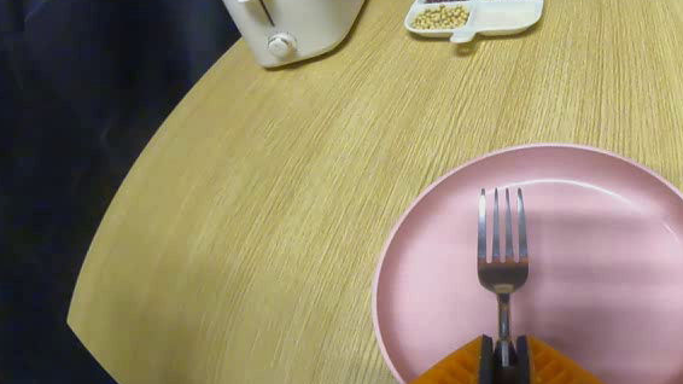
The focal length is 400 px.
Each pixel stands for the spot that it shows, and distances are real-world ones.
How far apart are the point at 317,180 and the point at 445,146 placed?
0.363 ft

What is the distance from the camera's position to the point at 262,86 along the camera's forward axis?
468 mm

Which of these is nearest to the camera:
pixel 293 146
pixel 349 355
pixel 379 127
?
pixel 349 355

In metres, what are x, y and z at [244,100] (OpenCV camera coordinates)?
(-0.125, -0.120, 0.463)

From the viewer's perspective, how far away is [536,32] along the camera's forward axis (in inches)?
13.73

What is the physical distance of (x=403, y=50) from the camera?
40.6cm

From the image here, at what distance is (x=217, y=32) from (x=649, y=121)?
36.37 inches

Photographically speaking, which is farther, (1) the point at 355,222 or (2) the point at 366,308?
(1) the point at 355,222

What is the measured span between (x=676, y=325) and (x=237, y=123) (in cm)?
45.2

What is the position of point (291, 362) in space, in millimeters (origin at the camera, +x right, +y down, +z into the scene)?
(-45, 130, 251)

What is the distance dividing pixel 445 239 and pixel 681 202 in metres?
0.152

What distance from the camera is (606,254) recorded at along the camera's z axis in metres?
0.193

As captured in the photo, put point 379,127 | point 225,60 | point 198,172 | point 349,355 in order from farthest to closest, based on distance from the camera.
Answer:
1. point 225,60
2. point 198,172
3. point 379,127
4. point 349,355

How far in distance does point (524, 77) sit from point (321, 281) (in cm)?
26.1

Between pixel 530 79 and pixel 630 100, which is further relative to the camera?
pixel 530 79

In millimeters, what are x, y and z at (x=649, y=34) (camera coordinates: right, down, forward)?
(301, -197, 287)

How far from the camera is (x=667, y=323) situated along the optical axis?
152 mm

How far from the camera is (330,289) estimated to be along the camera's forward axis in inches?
10.63

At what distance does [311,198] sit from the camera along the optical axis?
326 mm

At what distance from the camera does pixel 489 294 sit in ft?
0.706

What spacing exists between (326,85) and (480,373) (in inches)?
14.54

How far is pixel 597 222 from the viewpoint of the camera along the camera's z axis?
8.10 inches

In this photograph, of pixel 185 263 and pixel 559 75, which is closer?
pixel 559 75
